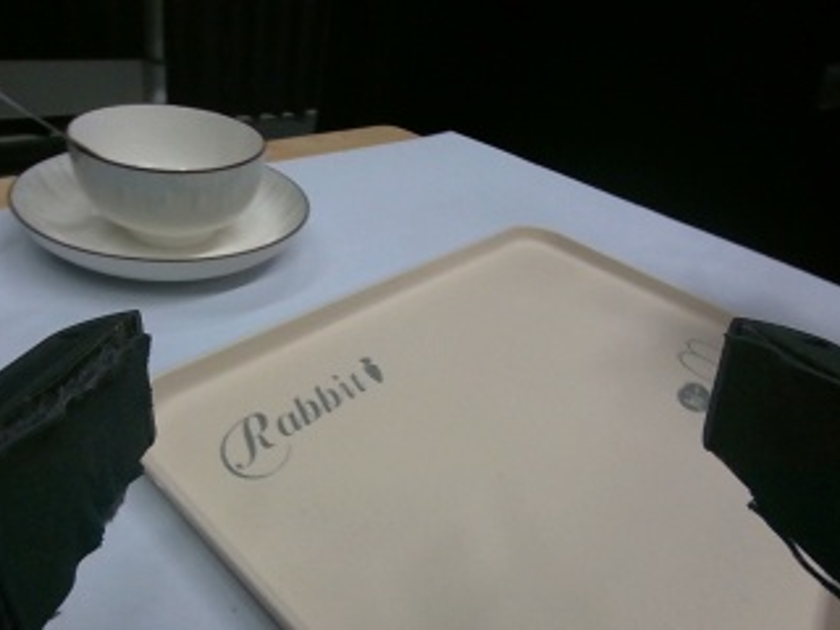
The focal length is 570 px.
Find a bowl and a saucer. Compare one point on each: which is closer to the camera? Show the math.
Bowl: pixel (140, 169), depth ~ 29.5 cm
Saucer: pixel (64, 224), depth ~ 35.6 cm
Depths: 29.5 < 35.6
Closer: bowl
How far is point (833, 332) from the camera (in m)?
0.44
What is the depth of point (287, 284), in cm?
35.9
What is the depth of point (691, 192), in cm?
105.2
